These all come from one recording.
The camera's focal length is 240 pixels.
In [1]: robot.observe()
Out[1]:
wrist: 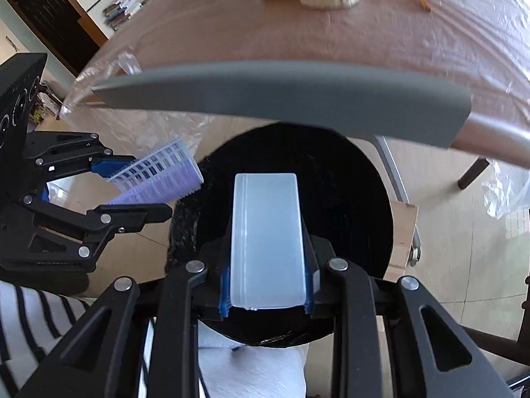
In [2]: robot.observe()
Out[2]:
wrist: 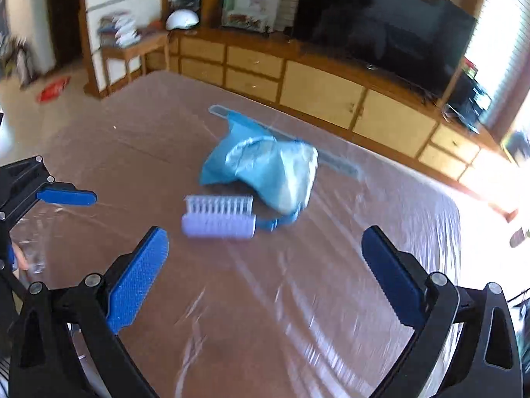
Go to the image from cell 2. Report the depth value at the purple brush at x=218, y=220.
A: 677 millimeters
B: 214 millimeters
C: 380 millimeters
B
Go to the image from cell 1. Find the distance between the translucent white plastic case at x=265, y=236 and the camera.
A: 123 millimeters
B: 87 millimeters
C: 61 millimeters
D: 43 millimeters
B
